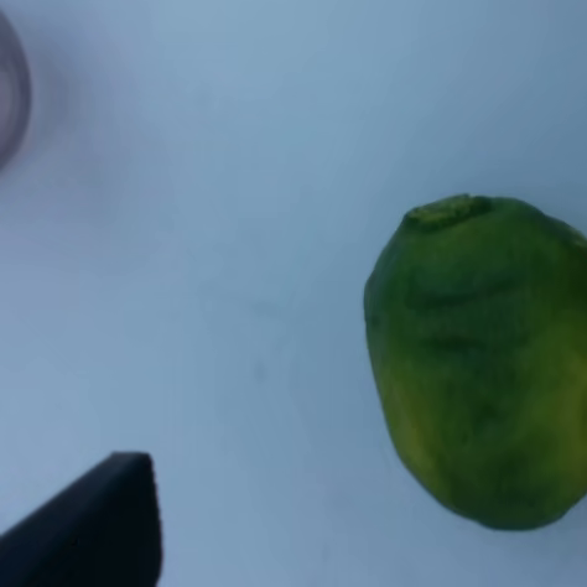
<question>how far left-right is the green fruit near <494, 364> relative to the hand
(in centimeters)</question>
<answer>It's 2.1cm to the right.</answer>
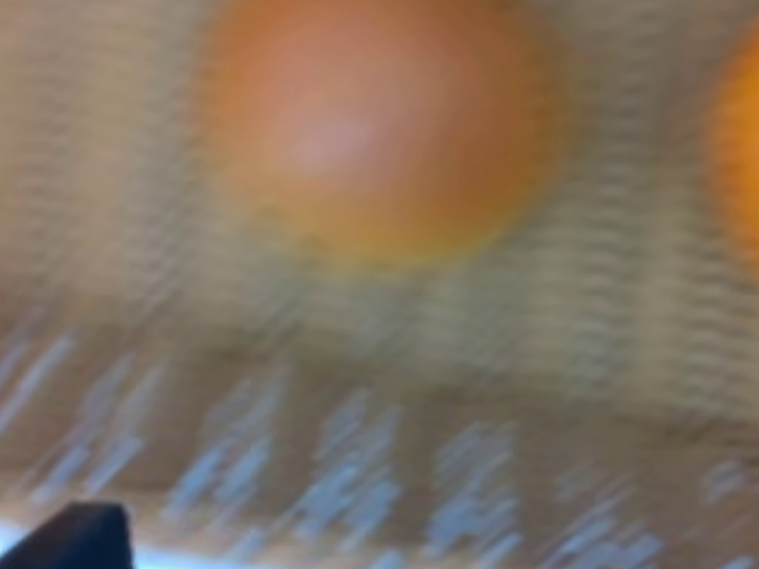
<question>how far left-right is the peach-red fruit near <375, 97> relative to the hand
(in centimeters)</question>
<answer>It's 2.3cm to the left.</answer>
